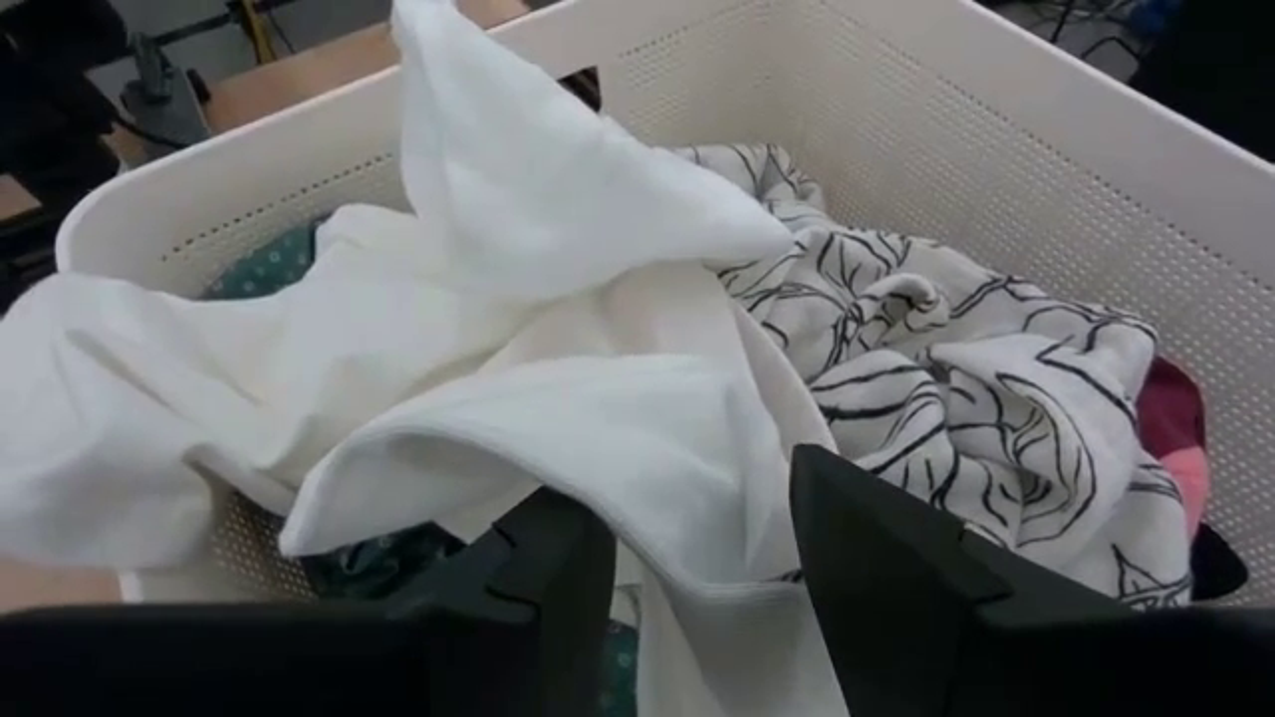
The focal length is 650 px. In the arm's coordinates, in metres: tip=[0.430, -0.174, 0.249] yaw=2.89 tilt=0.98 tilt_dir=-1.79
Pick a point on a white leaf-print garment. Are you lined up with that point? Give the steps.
White leaf-print garment: pixel (957, 421)
Going straight down, the gripper lands at: (709, 471)
Gap right in the picture ≈ 0.057 m
Gap up in the picture ≈ 0.024 m
Picture right, in the arm's axes = (cos(yaw), sin(yaw)) = (cos(2.89), sin(2.89)) = (-0.969, 0.249)
Picture up, in the arm's axes = (-sin(yaw), cos(yaw)) = (-0.249, -0.969)
Move = gap right × picture right + gap up × picture up = 0.057 × (-0.969, 0.249) + 0.024 × (-0.249, -0.969) = (-0.061, -0.009) m
New position = tip + move = (0.430, -0.174) + (-0.061, -0.009) = (0.369, -0.183) m
Length of the move = √((-0.061)² + (-0.009)²) = 0.062 m
Lined up (within 0.02 m)? 0.062 ≥ 0.02, so no
